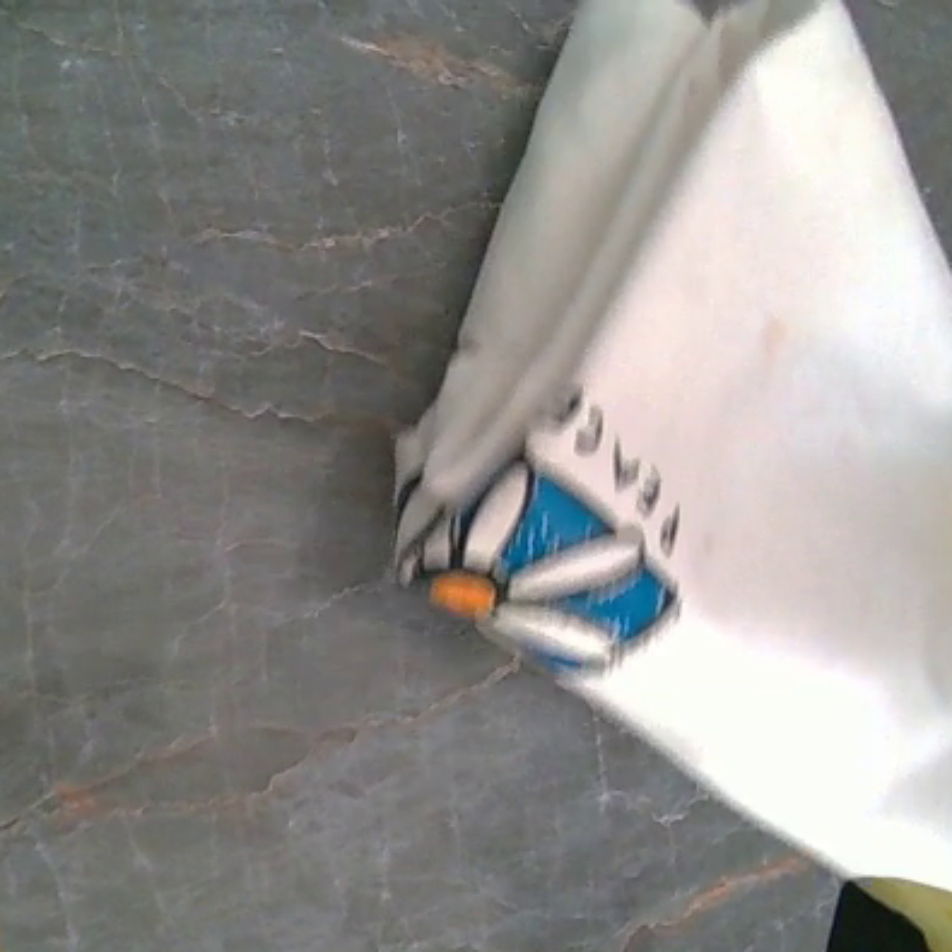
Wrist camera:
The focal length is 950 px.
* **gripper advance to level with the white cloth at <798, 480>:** 18.2 centimetres
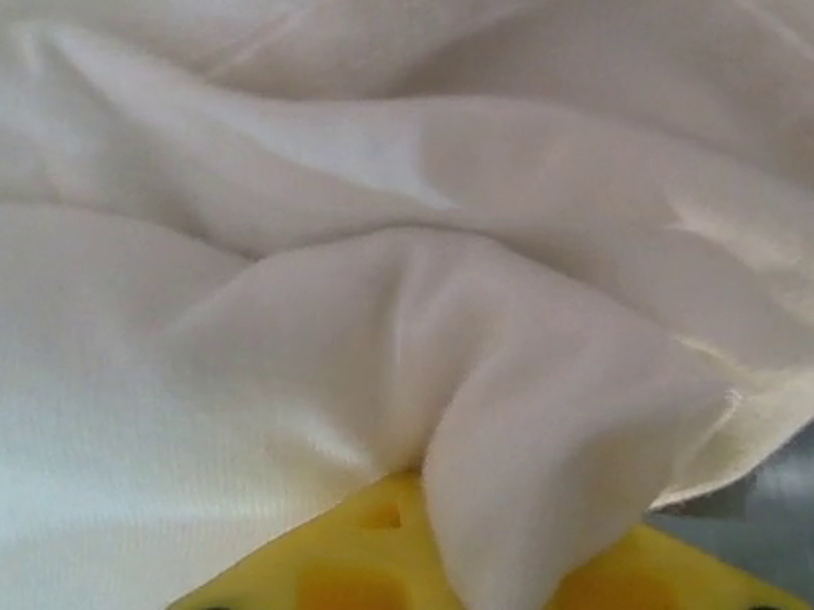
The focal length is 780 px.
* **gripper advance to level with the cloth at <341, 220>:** 0.6 centimetres
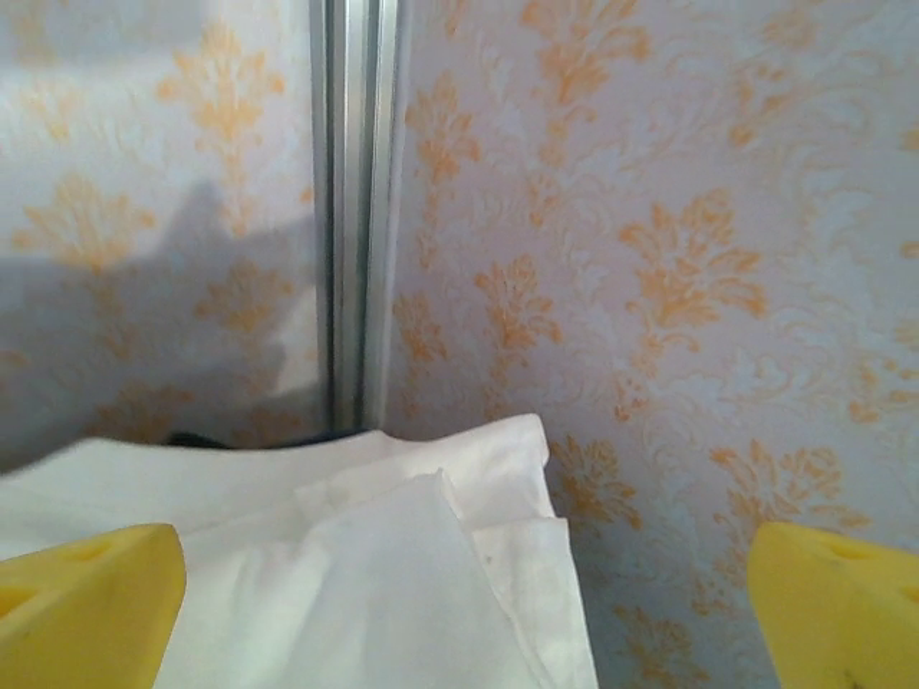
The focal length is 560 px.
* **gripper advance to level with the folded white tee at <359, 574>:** 5.7 centimetres
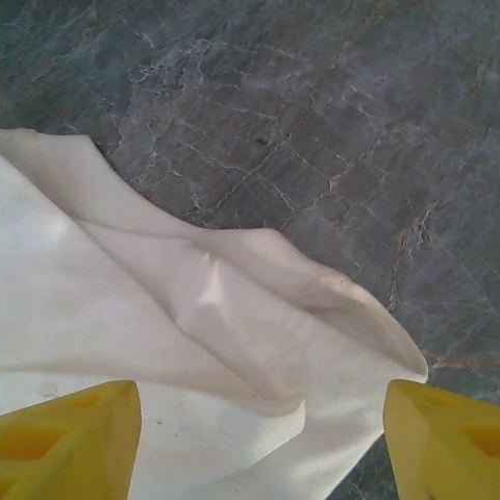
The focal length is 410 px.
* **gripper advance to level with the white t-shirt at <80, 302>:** 7.6 centimetres
